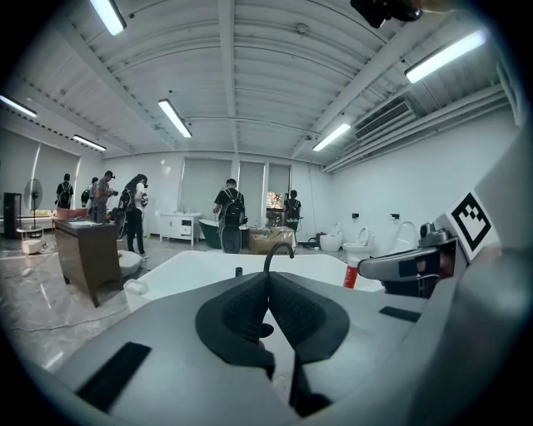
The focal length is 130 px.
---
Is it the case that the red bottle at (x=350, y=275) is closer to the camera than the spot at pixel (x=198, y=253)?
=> yep
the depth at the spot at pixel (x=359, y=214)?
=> 436 cm
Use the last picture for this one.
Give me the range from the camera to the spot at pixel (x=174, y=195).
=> 476 cm
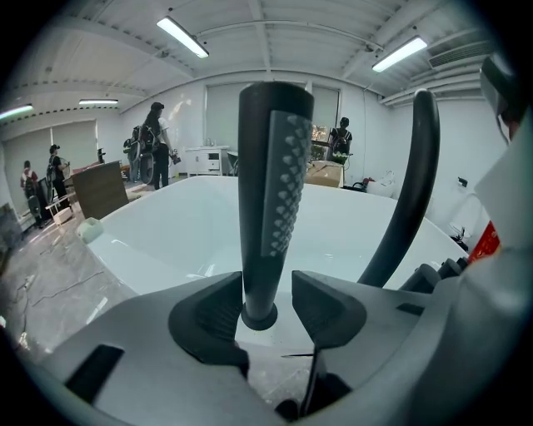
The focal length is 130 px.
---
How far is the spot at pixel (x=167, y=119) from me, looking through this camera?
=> 376 cm
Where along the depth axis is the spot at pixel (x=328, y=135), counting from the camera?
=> 401 cm
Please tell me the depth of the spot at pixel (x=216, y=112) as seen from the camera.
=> 389 cm
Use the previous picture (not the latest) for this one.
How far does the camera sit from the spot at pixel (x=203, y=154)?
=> 510 cm
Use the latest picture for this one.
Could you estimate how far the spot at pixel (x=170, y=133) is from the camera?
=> 402 cm
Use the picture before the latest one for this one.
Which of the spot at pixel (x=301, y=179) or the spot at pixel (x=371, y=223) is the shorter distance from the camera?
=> the spot at pixel (x=371, y=223)
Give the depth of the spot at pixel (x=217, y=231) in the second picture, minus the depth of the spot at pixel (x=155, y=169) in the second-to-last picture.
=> -347 cm
